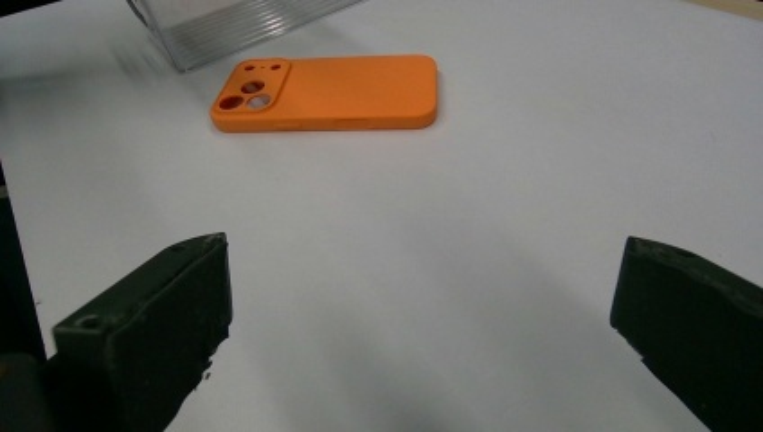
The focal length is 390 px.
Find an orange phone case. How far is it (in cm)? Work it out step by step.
Location: (348, 94)
Opposite edges: (220, 94), (436, 92)
Apparent size = √((436 − 220)² + (94 − 92)²) = 216 px
Actual size ≈ 14.8 cm
Distance = focal length × actual size ÷ apparent size = 390 × 14.8 ÷ 216 = 26.7 cm
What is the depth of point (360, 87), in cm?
26.6
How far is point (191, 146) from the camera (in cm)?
26.1
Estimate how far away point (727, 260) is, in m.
0.174
